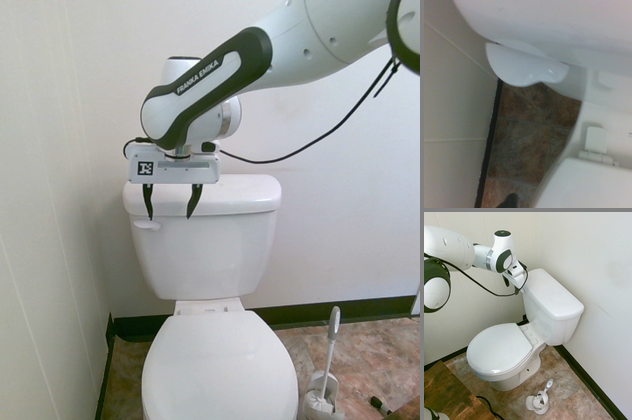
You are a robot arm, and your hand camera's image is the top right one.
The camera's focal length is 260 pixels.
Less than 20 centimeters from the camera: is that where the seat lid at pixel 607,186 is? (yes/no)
No
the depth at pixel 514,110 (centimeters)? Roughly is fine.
About 96 centimeters
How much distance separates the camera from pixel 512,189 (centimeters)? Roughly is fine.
About 93 centimeters
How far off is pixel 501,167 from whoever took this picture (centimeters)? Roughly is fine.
About 94 centimeters
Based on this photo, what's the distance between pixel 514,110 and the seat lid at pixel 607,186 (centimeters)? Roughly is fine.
About 56 centimeters
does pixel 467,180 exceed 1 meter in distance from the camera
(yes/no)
No
